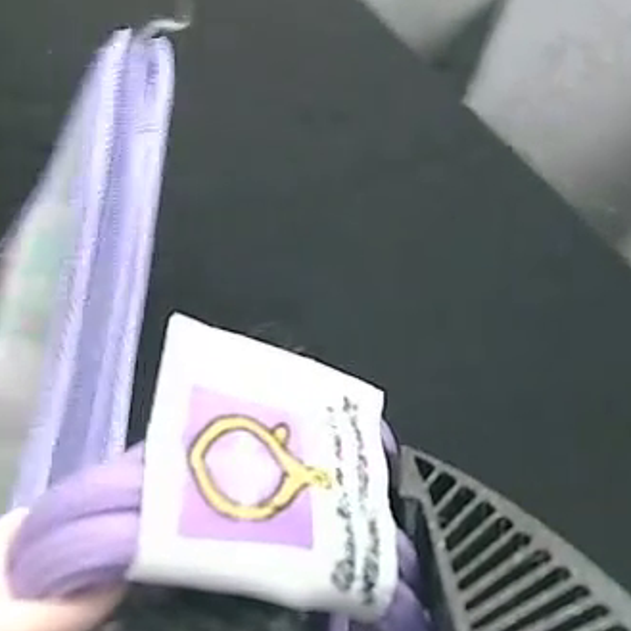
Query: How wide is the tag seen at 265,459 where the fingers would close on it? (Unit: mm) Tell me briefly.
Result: 29 mm wide.
